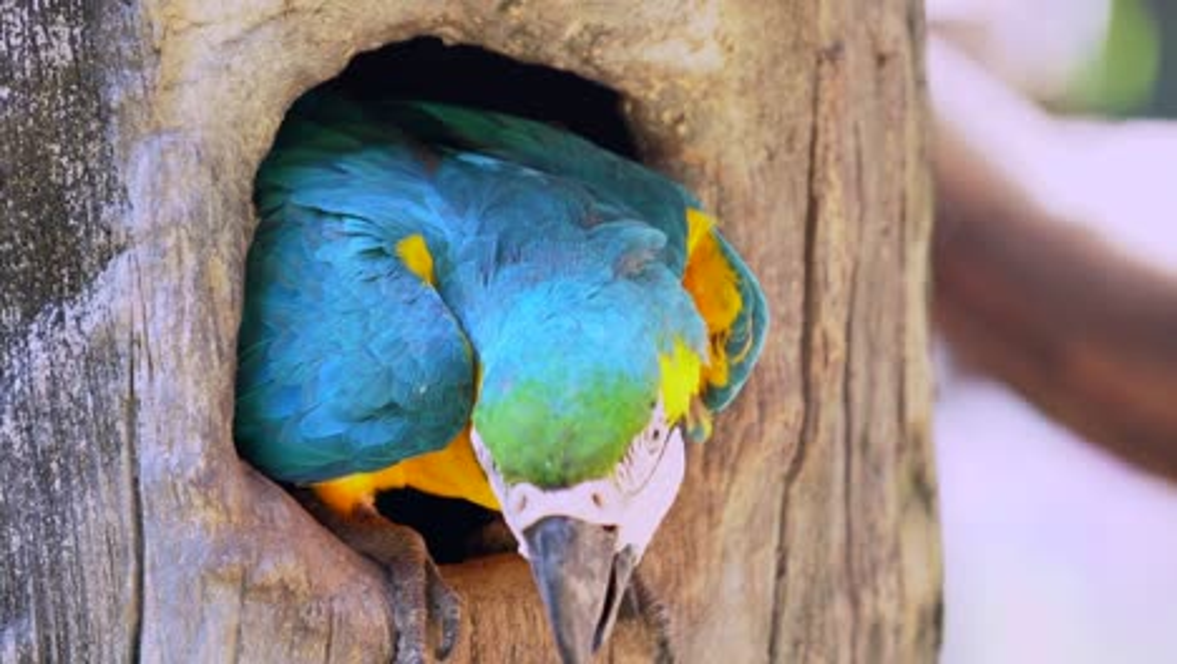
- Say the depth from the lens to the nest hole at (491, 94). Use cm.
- Approximately 106.3 centimeters.
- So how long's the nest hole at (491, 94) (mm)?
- Approximately 220 millimeters.
